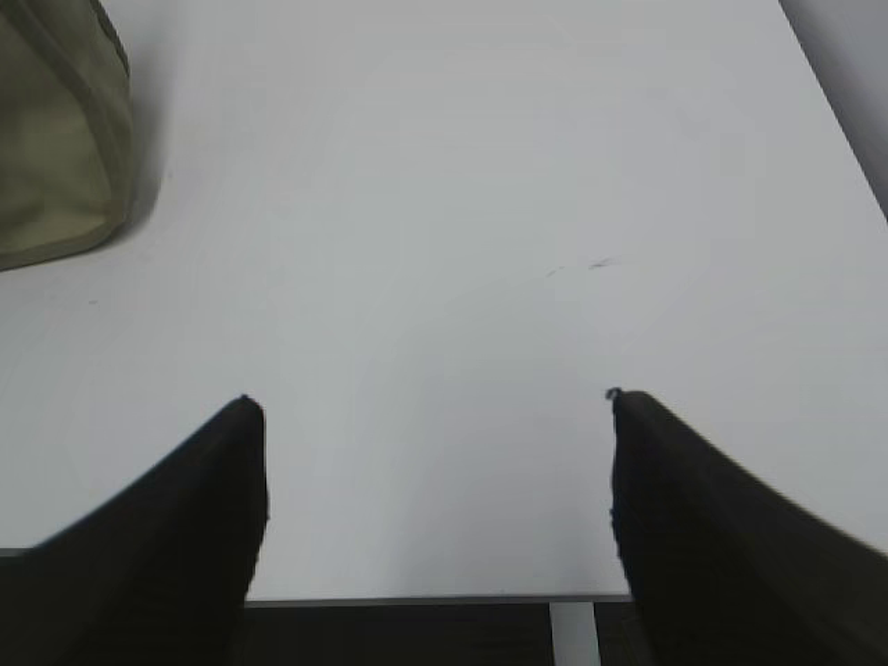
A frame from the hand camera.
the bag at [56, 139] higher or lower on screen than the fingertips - Higher.
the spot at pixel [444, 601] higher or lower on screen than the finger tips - Lower.
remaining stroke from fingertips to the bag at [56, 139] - 29.0 cm.
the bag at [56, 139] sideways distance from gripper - 20.7 cm to the left.
